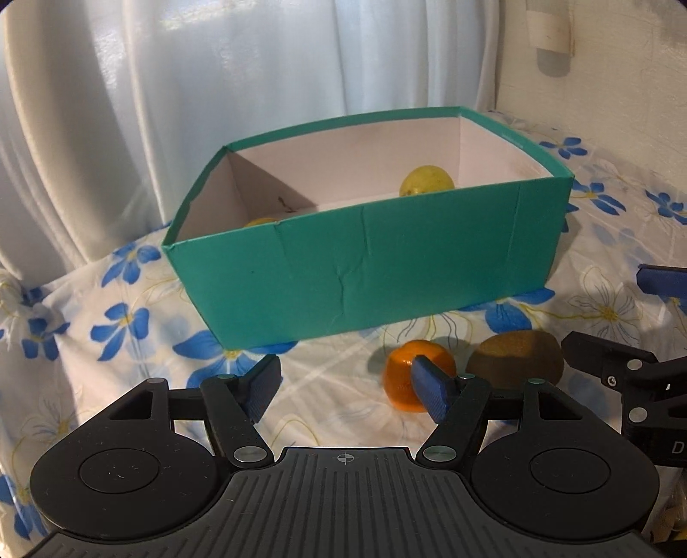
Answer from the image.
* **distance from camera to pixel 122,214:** 36cm
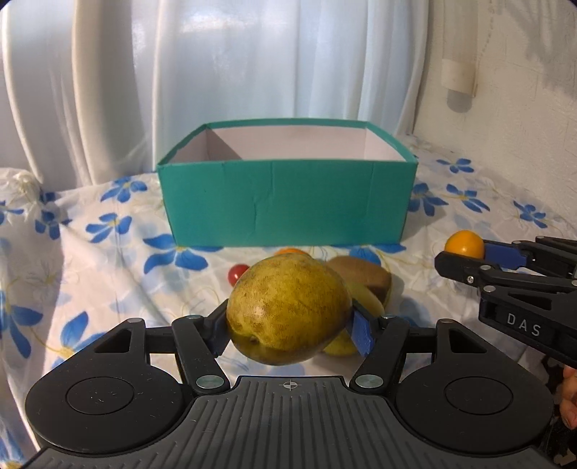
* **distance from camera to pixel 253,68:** 47cm
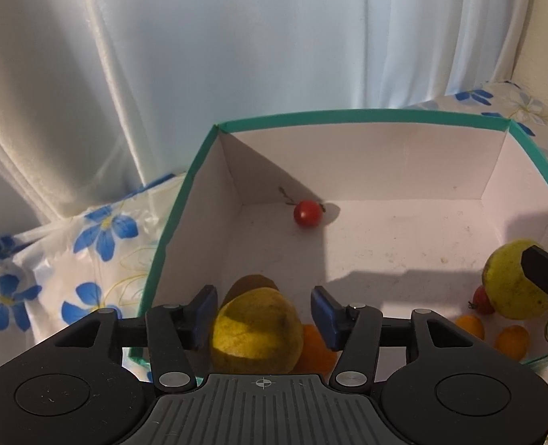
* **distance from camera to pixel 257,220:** 31cm
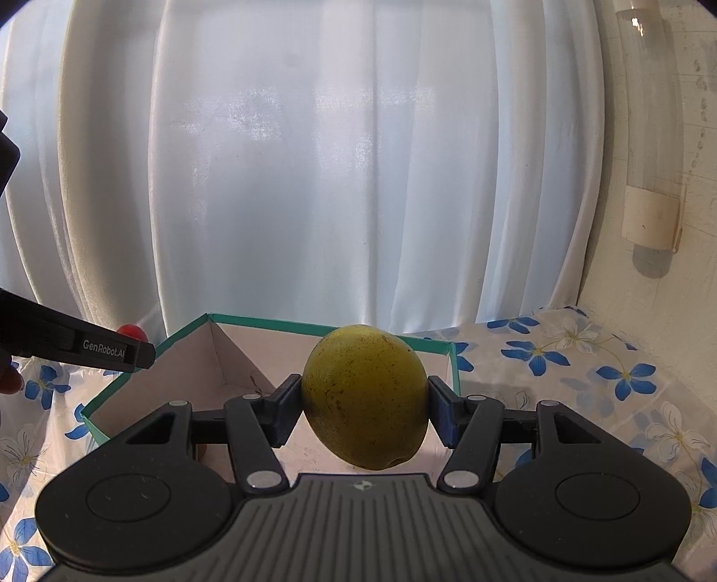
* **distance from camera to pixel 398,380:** 11cm
